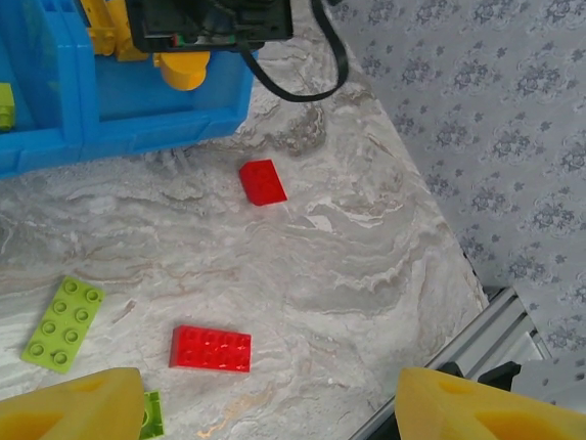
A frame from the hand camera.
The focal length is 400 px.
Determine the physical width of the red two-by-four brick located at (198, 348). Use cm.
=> 3.0cm.
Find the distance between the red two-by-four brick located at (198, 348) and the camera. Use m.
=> 0.317m.
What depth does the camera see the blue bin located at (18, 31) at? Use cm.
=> 28.4cm.
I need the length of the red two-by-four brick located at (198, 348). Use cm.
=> 6.5cm.
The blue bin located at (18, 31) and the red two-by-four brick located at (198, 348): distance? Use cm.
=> 26.8cm.
